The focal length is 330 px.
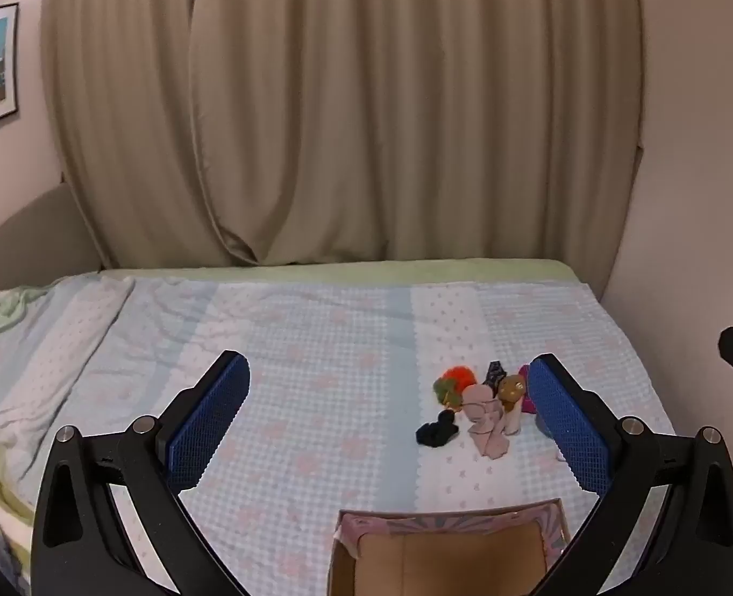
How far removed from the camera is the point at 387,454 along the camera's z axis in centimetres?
53.6

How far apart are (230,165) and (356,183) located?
36.1cm

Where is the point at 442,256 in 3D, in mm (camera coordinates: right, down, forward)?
(239, -130, 1029)

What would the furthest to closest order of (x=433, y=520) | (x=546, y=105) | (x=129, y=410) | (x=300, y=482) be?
(x=546, y=105)
(x=129, y=410)
(x=300, y=482)
(x=433, y=520)

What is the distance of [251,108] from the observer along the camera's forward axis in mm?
743

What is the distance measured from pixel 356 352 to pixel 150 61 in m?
1.04

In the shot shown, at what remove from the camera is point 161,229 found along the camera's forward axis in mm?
1008

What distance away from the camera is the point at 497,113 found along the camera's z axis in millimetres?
761

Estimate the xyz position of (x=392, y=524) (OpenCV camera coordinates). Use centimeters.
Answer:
(2.9, 31.8, 38.6)

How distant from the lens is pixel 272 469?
0.52 metres

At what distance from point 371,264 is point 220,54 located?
0.75 metres

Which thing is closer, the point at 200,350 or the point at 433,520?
the point at 433,520

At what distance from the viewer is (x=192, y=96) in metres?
0.69

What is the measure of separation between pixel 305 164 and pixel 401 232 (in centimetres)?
34.8

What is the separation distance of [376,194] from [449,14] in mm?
565

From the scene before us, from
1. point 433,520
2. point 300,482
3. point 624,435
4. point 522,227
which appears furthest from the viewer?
point 522,227

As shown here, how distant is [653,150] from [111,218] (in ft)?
6.04

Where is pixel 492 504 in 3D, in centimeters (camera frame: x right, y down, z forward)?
(19.2, 33.8, 43.2)

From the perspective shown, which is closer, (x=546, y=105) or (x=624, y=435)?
(x=624, y=435)

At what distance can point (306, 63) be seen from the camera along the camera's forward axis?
2.290 feet

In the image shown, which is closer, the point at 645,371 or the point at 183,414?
the point at 183,414

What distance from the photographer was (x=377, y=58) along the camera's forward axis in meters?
0.70

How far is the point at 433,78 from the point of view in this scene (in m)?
0.72
